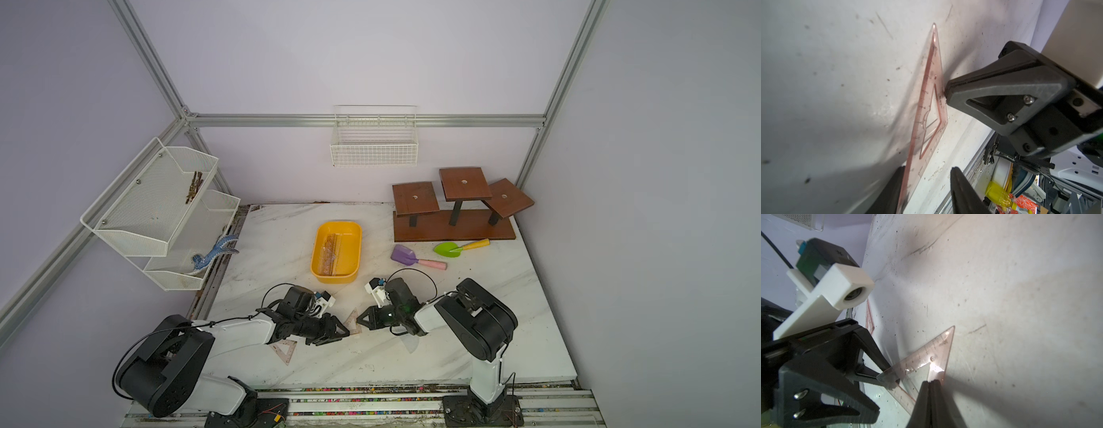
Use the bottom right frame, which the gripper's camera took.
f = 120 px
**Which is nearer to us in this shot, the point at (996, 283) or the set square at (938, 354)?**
The point at (996, 283) is in front.

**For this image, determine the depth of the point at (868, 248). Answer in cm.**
38.2 centimetres.

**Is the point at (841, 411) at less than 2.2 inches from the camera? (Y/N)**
N

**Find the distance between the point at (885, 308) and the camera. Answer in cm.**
About 20.7 centimetres from the camera.

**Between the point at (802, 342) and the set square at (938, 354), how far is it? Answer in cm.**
Best guess: 12.3 centimetres.

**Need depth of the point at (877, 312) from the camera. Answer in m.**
Its depth is about 0.239 metres.

